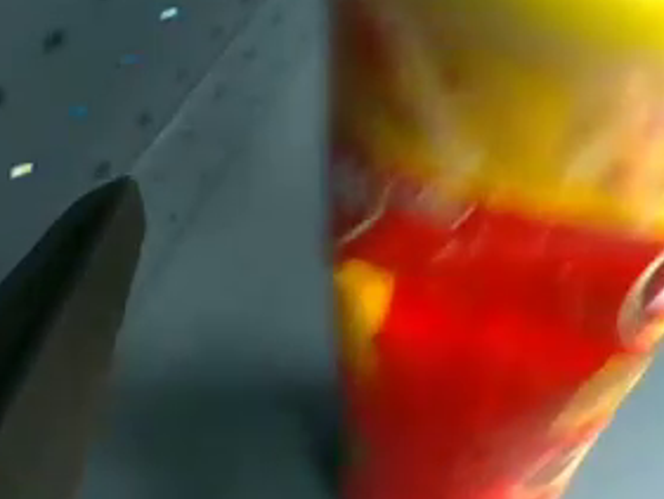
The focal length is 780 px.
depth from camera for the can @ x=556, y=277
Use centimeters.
11.4cm
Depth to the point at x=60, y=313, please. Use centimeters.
9.6cm
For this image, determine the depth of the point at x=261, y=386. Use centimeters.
27.4cm
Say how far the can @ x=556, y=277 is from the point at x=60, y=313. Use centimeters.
6.8cm
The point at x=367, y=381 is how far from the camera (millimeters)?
160mm
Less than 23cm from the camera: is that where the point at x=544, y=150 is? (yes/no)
yes
